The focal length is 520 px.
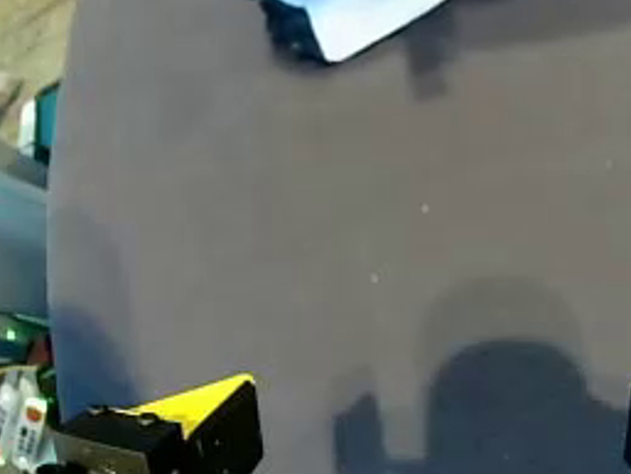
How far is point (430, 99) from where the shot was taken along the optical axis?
234 mm

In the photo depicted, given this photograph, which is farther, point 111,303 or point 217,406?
point 111,303

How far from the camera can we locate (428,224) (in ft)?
0.732

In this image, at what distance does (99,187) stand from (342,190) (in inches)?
6.21

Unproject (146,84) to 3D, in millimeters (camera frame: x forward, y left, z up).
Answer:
(301, 109, 90)

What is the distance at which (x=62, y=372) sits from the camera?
285 millimetres

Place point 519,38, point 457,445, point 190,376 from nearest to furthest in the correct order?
1. point 457,445
2. point 519,38
3. point 190,376

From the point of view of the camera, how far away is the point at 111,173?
0.296 m

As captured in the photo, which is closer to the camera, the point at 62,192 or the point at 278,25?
the point at 278,25

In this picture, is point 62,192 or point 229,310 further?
point 62,192

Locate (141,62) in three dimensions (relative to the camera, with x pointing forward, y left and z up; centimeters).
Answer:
(30.7, 11.7, 10.7)

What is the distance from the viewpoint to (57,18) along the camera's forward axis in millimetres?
1597

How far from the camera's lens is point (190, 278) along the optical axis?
26.2 centimetres

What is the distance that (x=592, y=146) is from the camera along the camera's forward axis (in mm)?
202

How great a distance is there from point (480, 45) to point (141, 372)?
0.243m

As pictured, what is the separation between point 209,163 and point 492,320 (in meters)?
0.163

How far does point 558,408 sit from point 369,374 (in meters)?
0.082

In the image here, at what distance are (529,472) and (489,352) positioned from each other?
56 millimetres

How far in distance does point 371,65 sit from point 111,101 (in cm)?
17.3

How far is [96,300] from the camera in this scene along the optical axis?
28.3 cm

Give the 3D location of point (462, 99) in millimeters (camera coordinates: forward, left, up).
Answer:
(228, -67, 64)

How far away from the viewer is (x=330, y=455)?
0.220 metres

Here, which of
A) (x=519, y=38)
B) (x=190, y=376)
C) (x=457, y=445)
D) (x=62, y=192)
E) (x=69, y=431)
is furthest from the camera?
(x=62, y=192)
